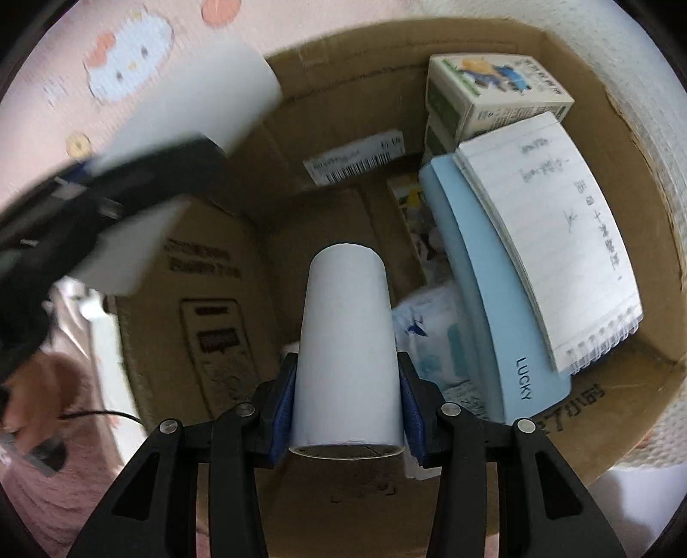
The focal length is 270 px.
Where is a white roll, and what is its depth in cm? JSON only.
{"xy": [347, 404], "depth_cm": 8.4}
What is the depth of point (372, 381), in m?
0.090
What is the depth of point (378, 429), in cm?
8.0
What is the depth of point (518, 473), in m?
0.046
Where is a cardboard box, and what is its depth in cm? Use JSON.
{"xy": [475, 93], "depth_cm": 8.2}
